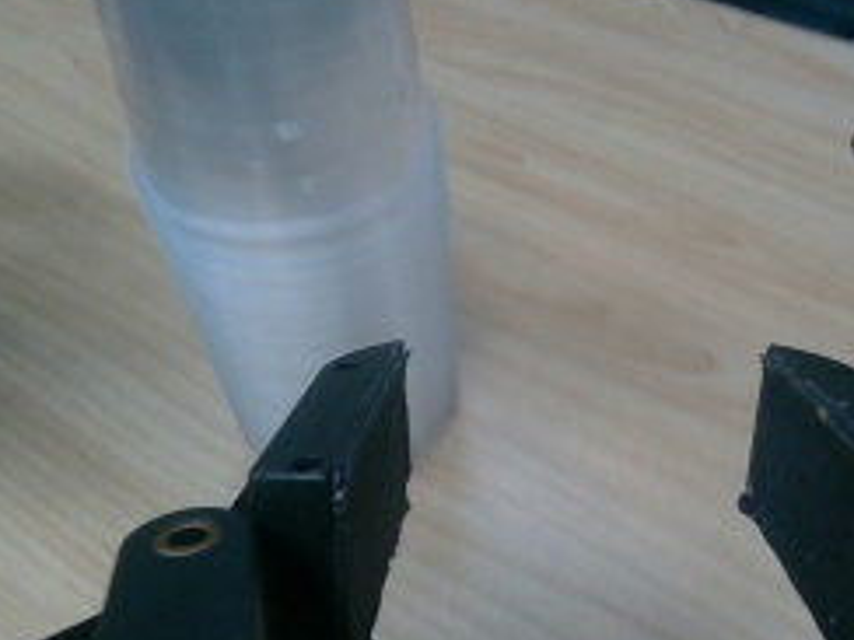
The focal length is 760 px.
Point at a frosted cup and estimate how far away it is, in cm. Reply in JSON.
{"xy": [288, 159], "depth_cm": 14.6}
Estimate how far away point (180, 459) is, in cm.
23.2
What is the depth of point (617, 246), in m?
0.298
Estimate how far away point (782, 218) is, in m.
0.312
